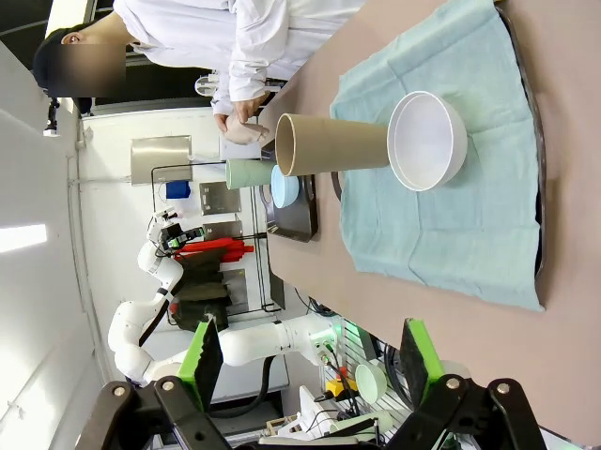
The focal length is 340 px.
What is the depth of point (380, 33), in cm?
47.0
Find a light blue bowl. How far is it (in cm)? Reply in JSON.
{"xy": [285, 187], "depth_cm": 82.2}
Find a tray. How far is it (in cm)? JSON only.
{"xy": [541, 253], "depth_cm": 26.1}
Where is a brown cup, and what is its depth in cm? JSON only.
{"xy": [312, 144], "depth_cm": 42.6}
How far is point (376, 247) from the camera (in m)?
0.544
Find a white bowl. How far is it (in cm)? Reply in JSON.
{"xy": [426, 141], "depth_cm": 40.1}
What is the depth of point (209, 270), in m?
4.277
